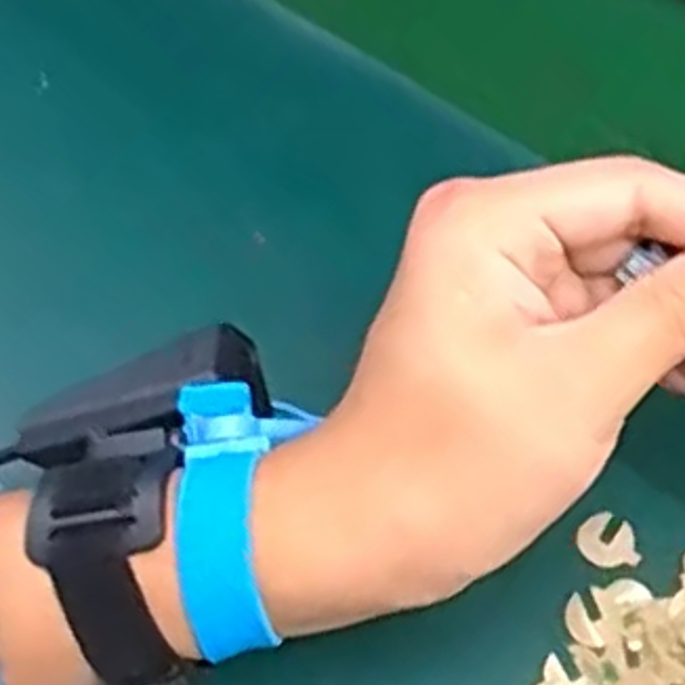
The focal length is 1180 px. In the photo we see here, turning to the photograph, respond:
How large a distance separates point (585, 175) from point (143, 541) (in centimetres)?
14.4

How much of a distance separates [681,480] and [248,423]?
0.153m

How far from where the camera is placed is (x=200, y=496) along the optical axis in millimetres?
305

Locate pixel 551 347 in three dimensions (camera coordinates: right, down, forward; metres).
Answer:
(0.050, 0.001, 0.280)

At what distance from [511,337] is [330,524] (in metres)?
0.063

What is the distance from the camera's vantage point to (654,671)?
353 mm

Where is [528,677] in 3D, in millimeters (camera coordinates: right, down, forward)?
(55, 99, 355)

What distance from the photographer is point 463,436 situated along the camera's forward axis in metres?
0.282

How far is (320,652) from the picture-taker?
1.196ft

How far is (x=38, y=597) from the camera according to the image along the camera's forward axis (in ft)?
1.015

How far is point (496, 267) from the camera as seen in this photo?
28.2 cm

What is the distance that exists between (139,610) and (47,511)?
0.034 m

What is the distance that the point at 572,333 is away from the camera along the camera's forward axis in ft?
0.931

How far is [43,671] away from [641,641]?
6.78 inches

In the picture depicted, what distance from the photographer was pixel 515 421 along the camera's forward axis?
0.280 meters

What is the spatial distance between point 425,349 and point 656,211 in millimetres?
70

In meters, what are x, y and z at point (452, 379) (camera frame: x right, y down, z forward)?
(0.027, 0.009, 0.284)

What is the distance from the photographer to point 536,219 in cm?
28.6
